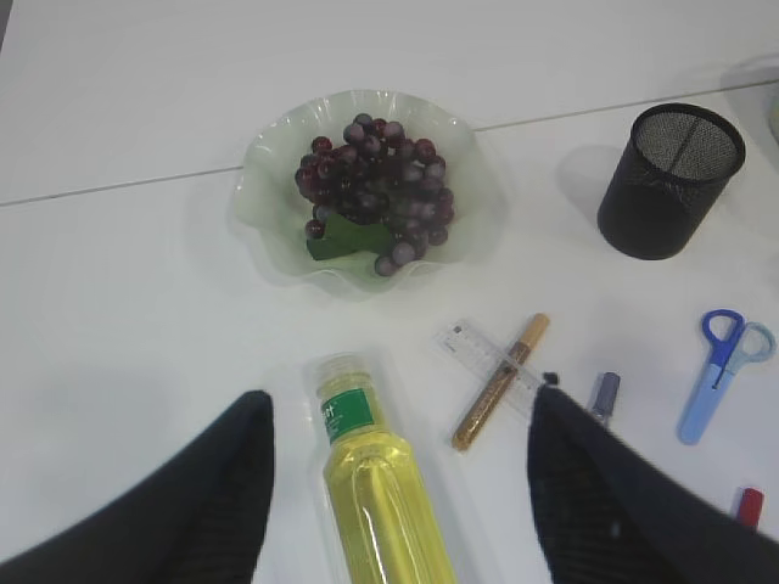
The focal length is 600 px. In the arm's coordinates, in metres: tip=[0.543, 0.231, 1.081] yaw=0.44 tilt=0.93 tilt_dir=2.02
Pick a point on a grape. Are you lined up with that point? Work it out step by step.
Grape: at (314, 228)
Going straight down, the gripper lands: below the picture
Error right in the picture ~ -0.071 m
Error up in the picture ~ 0.261 m
Picture right, in the arm's axes = (cos(yaw), sin(yaw)) = (cos(0.44), sin(0.44)) = (0.905, 0.426)
Picture up, in the arm's axes = (-sin(yaw), cos(yaw)) = (-0.426, 0.905)
Move = error right * picture right + error up * picture up = -0.071 * (0.905, 0.426) + 0.261 * (-0.426, 0.905) = (-0.175, 0.206) m
Target = tip + move = (0.543, 0.231) + (-0.175, 0.206) = (0.368, 0.437) m
Distance to move = sqrt((-0.175)**2 + 0.206**2) = 0.270 m
Lined up (within 0.02 m)? 0.270 >= 0.02, so no
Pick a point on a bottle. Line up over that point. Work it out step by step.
Bottle: at (387, 528)
Going straight down, the gripper lands: below the picture
Error right in the picture ~ -0.008 m
Error up in the picture ~ 0.026 m
Picture right, in the arm's axes = (cos(yaw), sin(yaw)) = (cos(0.44), sin(0.44)) = (0.905, 0.426)
Picture up, in the arm's axes = (-sin(yaw), cos(yaw)) = (-0.426, 0.905)
Move = error right * picture right + error up * picture up = -0.008 * (0.905, 0.426) + 0.026 * (-0.426, 0.905) = (-0.018, 0.020) m
Target = tip + move = (0.543, 0.231) + (-0.018, 0.020) = (0.525, 0.251) m
Distance to move = sqrt((-0.018)**2 + 0.020**2) = 0.027 m
Lined up before moving (within 0.02 m)? 0.027 >= 0.02, so no
